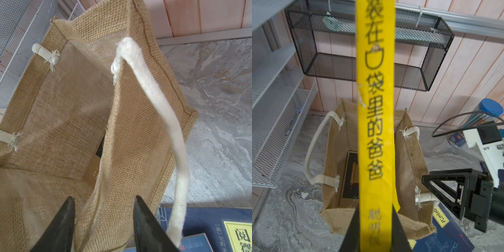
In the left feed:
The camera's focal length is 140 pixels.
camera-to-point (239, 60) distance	11.3 inches
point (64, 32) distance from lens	7.7 inches
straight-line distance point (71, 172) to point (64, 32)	9.1 inches
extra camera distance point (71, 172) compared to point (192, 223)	1.6 inches
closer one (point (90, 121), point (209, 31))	point (90, 121)
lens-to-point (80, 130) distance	10.7 inches
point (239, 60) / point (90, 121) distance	11.6 inches
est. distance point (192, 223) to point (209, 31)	14.5 inches
